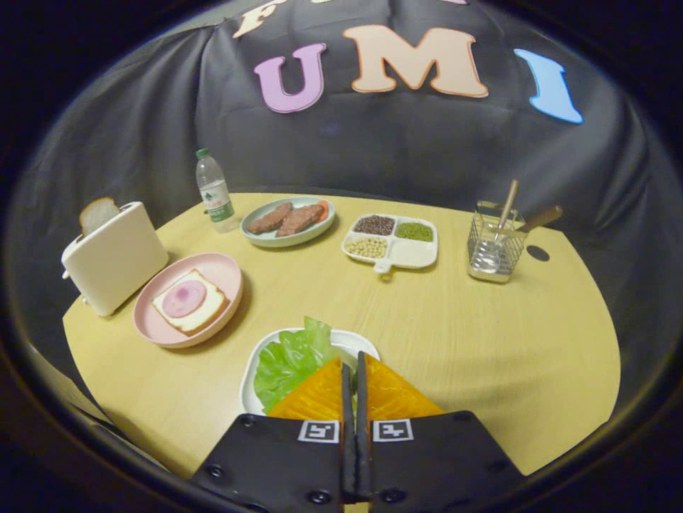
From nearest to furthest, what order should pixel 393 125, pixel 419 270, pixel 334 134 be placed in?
pixel 419 270 → pixel 393 125 → pixel 334 134

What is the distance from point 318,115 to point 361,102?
0.486ft

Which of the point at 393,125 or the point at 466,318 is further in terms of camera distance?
the point at 393,125

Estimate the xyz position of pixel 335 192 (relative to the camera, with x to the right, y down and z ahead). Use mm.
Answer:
(-23, -249, 770)

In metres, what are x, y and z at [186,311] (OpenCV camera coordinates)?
(-0.225, 0.087, 0.272)

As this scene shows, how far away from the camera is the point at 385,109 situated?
1.698ft

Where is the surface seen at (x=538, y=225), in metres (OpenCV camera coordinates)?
(0.235, -0.047, 0.205)

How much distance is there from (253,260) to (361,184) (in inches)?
18.05

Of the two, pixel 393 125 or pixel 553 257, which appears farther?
pixel 393 125

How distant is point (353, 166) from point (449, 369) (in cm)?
67.1

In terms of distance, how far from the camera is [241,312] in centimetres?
31.1

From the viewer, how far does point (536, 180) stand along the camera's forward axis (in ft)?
1.388

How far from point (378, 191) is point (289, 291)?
1.652 feet

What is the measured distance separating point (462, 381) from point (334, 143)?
0.742m

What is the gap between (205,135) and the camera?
2.348 ft

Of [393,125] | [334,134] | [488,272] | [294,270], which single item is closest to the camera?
[488,272]

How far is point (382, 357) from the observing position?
0.774 ft

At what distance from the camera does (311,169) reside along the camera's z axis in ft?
2.457

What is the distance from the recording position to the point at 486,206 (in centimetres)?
32.0

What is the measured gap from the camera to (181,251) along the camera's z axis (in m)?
0.483

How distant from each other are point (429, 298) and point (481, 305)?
76mm

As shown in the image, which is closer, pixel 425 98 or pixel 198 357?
pixel 198 357

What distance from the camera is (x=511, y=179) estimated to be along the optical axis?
0.478 m
